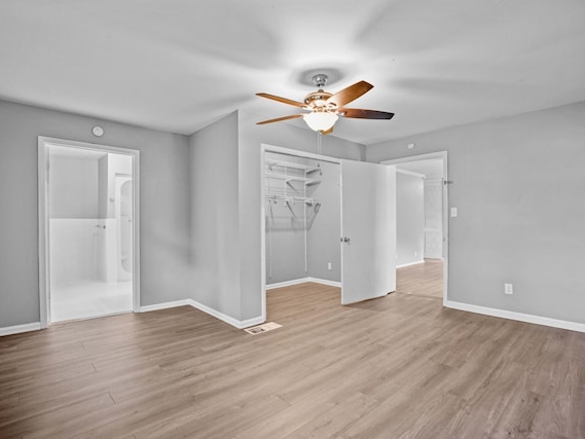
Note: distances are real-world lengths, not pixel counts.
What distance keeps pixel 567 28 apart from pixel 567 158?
6.42 ft

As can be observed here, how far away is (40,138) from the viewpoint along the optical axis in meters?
3.66

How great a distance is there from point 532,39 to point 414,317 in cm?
308

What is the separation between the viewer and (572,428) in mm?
1817

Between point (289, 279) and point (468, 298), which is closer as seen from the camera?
point (468, 298)

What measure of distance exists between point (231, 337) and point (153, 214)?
2.20 m

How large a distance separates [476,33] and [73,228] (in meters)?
7.36

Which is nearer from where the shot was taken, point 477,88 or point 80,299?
point 477,88

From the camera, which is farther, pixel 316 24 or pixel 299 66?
pixel 299 66

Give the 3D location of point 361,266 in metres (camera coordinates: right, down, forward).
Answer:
(1.06, 0.72, 4.77)

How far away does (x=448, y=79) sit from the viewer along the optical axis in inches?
113

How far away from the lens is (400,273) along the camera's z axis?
7.10 meters

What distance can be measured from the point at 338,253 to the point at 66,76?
15.0 ft

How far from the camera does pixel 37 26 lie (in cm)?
213

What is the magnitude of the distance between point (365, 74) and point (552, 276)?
10.3 ft

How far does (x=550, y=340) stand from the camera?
3113 mm

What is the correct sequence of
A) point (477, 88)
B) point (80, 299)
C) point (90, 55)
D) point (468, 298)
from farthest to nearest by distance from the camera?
1. point (80, 299)
2. point (468, 298)
3. point (477, 88)
4. point (90, 55)

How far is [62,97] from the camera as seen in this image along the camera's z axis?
10.9 feet

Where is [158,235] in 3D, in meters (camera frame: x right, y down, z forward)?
(-1.91, 0.24, 4.57)

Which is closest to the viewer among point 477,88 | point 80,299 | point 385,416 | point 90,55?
point 385,416

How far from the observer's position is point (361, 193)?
484 cm

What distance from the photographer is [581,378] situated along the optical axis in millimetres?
2359

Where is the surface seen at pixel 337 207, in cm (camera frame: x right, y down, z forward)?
(86, -23, 594)
